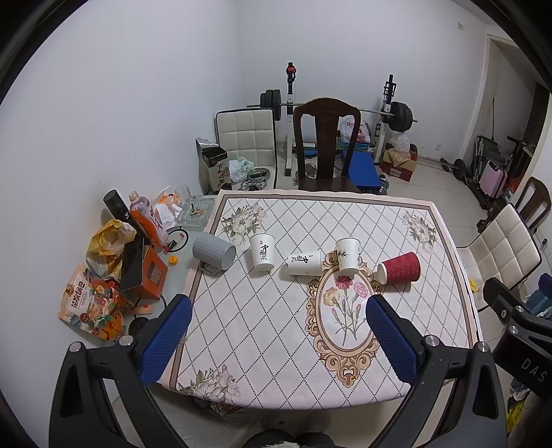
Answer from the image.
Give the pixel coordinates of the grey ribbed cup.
<214, 251>

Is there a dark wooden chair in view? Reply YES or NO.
YES

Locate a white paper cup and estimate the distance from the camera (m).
<304, 263>, 0.53 m

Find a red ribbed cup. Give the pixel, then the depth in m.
<399, 268>, 0.49 m

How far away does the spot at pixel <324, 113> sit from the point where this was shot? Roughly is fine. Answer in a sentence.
The depth is 1.10 m.

